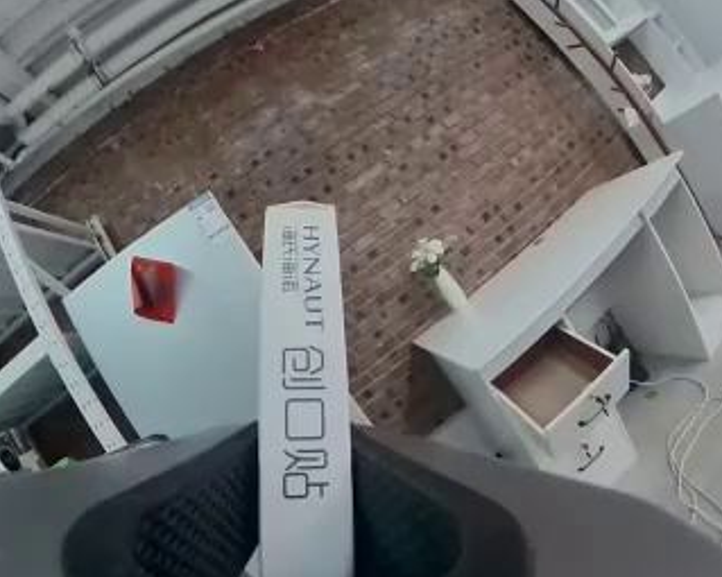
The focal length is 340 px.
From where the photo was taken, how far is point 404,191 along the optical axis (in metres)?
1.50

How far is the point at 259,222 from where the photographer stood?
139.9cm

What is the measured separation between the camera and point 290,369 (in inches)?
3.70

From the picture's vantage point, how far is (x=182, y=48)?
134.1cm

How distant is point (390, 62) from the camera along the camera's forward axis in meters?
1.53

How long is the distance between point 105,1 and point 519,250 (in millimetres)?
2341

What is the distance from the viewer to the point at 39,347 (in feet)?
2.14

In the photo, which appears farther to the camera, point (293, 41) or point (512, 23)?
point (512, 23)

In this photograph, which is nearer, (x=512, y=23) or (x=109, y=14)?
(x=109, y=14)

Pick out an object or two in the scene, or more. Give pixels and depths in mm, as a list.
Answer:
- box (306, 437): 90 mm

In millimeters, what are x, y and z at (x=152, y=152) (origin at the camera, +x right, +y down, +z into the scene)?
(-954, -631, 1339)

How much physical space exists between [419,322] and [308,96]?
3.781ft

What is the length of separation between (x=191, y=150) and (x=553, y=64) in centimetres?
205.4

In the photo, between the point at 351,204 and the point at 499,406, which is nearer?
the point at 499,406

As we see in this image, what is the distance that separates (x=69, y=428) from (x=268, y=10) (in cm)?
234.3

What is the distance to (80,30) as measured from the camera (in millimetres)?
1066

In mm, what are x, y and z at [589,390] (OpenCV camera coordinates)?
(548, 244, 756)

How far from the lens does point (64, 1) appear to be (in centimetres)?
89.8
